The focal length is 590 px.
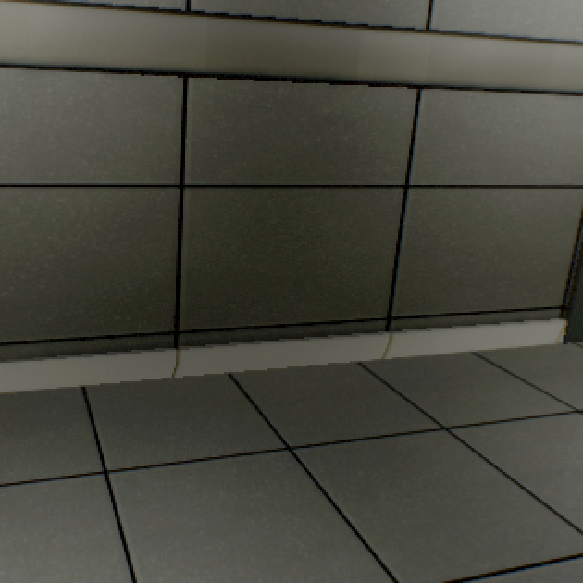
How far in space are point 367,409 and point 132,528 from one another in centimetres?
88

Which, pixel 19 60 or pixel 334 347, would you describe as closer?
pixel 19 60

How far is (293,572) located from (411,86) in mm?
1499

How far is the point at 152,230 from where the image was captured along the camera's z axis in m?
1.81

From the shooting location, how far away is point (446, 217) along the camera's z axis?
7.51 feet

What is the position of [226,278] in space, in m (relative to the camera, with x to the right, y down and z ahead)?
(-0.23, -0.05, 1.97)

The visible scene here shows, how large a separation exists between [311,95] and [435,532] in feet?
4.18

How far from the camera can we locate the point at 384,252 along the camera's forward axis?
2.22m

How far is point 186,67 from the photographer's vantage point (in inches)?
65.2

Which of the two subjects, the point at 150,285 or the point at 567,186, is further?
the point at 567,186

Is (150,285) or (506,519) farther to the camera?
(150,285)

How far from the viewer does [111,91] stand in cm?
162

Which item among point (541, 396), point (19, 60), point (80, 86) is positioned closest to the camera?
point (19, 60)

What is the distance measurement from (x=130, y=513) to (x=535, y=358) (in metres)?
1.76

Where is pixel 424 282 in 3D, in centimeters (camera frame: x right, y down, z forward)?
(46, -4, 234)

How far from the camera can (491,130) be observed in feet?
7.40

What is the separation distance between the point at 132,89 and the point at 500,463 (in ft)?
4.75

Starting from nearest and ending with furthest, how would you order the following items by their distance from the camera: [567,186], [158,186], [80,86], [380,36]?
[80,86] < [158,186] < [380,36] < [567,186]

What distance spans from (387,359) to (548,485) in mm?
753

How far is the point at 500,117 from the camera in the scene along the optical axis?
7.40 ft

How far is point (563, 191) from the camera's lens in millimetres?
2490

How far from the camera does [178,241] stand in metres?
1.86

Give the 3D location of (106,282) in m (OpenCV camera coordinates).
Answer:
(-0.59, -0.03, 1.79)
